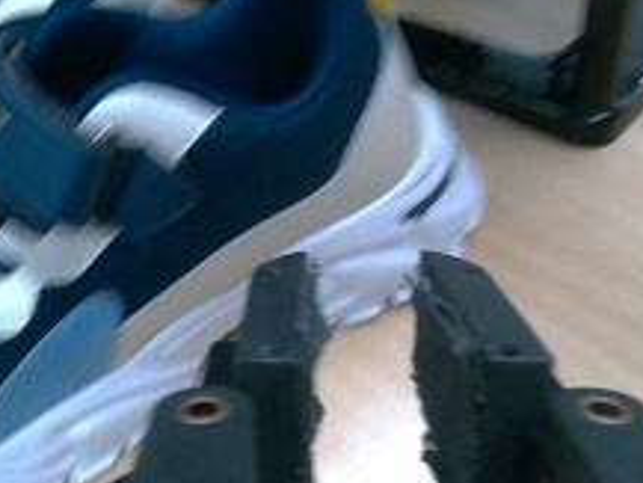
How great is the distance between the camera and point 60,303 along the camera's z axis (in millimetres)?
153

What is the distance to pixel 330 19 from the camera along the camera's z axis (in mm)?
157

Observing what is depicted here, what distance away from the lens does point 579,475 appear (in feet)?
0.201

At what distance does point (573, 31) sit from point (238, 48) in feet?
0.572

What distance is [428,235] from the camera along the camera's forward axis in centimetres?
19.7

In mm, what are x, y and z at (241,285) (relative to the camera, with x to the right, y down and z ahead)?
(-22, 12, 179)

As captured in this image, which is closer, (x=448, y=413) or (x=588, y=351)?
(x=448, y=413)

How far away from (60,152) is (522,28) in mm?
237

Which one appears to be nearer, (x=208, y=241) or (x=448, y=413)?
(x=448, y=413)

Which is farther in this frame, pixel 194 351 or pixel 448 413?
pixel 194 351

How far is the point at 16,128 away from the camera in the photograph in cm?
13.6

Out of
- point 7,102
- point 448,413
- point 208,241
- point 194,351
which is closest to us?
point 448,413

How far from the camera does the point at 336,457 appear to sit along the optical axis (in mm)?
174

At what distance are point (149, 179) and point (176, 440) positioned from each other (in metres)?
0.090

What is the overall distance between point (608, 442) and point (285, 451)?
0.116 ft

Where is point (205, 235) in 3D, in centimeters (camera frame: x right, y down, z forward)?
(-2.9, -0.1, 15.9)

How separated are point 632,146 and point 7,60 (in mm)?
207

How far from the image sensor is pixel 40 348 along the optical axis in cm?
15.5

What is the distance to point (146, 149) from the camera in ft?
0.467

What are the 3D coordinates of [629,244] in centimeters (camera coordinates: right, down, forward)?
(9.9, 0.1, 20.9)

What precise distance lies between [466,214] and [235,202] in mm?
82

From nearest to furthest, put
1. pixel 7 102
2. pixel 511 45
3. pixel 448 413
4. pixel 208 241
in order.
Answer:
pixel 448 413 → pixel 7 102 → pixel 208 241 → pixel 511 45

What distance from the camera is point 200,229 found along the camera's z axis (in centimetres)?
15.7
